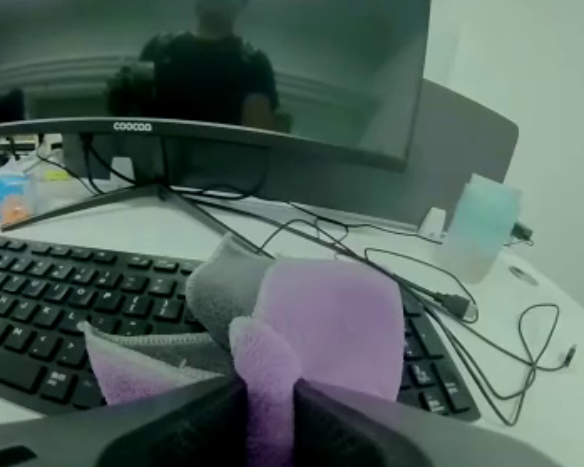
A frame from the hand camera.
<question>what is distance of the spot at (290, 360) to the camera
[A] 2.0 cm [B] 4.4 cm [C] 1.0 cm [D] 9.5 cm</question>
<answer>D</answer>
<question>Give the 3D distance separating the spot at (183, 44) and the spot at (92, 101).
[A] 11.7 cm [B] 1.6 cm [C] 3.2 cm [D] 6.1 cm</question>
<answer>A</answer>
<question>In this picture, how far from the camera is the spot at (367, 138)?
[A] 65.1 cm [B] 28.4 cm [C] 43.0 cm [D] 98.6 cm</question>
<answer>B</answer>
